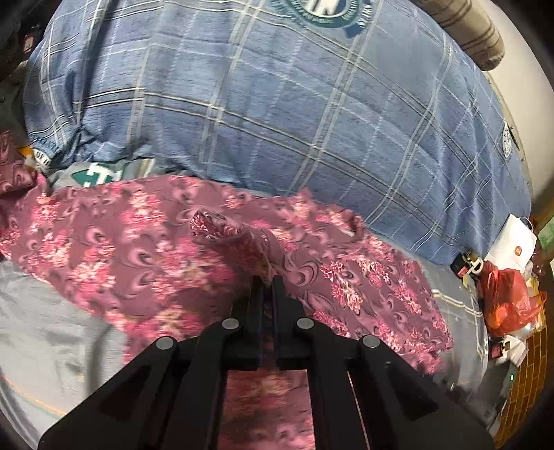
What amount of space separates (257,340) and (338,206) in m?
0.274

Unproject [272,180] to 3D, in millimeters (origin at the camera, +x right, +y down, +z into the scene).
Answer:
(2, -68, 306)

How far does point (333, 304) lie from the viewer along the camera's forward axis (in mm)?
216

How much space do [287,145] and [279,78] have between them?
3.68 inches

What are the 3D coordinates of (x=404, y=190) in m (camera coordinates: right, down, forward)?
(0.241, -0.066, 0.323)

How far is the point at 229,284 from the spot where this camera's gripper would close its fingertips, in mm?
81

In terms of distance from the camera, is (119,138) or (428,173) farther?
(428,173)

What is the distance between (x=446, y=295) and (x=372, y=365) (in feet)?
1.532

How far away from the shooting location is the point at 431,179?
309 millimetres

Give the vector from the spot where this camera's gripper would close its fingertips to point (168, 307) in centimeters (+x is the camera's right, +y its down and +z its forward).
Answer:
(-9.1, 3.7, 3.4)

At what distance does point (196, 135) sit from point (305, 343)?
0.891 feet

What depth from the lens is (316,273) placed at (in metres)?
0.233

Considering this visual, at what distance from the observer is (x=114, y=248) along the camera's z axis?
0.564 feet

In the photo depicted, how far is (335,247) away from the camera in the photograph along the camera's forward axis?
273mm

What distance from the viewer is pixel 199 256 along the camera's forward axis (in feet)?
0.672

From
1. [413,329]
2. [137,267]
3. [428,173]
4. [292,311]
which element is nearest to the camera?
[292,311]

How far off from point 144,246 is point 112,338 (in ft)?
0.322

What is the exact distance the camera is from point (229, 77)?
0.698 feet

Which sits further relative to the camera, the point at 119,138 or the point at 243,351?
the point at 119,138

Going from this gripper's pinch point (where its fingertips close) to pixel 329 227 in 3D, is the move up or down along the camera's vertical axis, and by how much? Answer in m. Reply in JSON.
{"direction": "up", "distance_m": 0.034}

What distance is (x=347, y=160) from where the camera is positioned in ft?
0.956

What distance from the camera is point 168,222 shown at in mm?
212

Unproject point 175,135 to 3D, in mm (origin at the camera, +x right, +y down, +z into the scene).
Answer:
(-128, -123, 249)

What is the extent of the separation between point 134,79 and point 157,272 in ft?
0.823

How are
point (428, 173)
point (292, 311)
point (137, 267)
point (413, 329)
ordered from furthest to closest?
point (428, 173) > point (413, 329) > point (137, 267) > point (292, 311)

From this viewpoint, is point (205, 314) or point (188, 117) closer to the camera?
point (205, 314)

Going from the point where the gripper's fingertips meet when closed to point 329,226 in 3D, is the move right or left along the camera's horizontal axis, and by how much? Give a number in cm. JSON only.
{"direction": "right", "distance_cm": 8.2}
